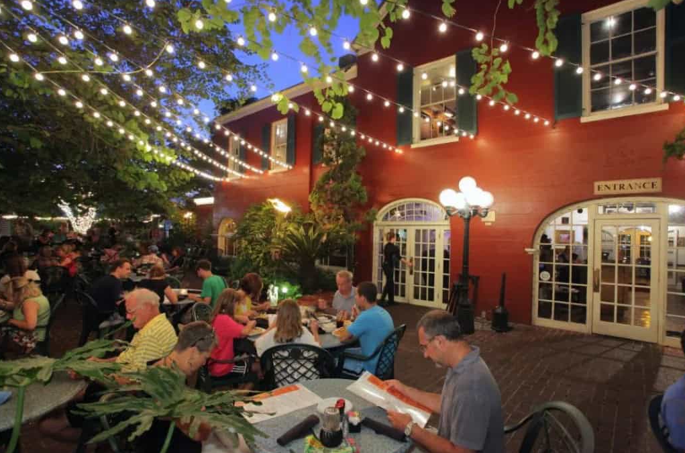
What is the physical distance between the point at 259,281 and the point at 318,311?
2.92ft

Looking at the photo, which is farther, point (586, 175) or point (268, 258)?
point (268, 258)

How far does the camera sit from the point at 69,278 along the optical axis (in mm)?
7936

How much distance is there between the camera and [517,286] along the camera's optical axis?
23.5 ft

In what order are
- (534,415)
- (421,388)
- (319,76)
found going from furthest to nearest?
(421,388) > (319,76) > (534,415)

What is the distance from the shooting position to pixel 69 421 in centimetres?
267

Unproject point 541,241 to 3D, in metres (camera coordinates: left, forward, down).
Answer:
(-3.81, 7.02, 0.29)

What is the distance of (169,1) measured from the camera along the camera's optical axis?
6.84m

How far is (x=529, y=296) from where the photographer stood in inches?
276

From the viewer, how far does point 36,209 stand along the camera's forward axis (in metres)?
7.01

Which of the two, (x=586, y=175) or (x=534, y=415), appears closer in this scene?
(x=534, y=415)

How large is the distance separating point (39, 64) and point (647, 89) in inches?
358

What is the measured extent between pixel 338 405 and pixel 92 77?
17.4 ft

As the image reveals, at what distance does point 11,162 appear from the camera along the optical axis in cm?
642

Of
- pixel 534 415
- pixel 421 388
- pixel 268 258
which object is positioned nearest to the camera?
pixel 534 415

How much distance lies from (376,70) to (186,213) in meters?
14.5

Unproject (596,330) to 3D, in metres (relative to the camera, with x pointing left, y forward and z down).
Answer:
(-4.41, 6.39, 1.81)

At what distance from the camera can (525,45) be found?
707 centimetres

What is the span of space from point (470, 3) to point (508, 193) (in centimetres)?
414

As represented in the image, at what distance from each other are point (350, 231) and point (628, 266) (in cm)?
547

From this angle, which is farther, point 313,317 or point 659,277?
point 659,277

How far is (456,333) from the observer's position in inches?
78.7

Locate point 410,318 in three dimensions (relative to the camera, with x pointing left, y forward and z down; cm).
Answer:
(-140, 759, 189)
